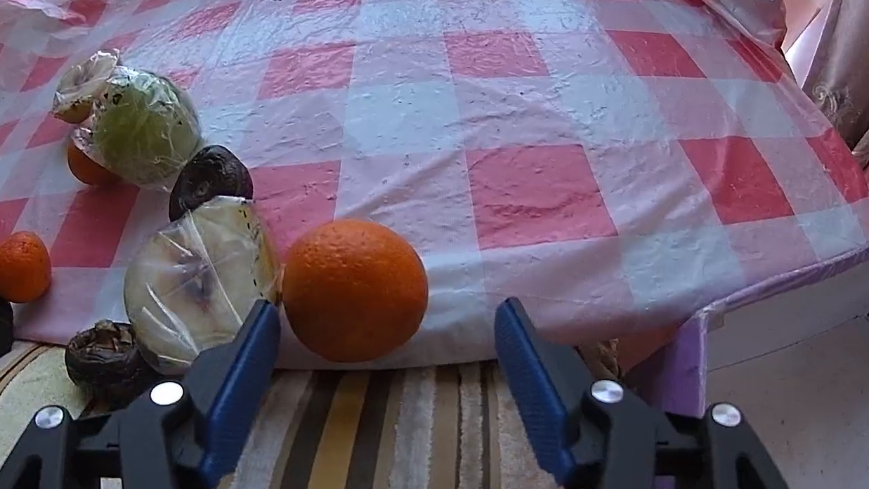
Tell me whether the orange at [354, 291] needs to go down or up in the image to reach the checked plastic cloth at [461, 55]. up
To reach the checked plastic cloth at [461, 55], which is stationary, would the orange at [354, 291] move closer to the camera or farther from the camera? farther
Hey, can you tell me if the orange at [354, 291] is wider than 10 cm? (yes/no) no
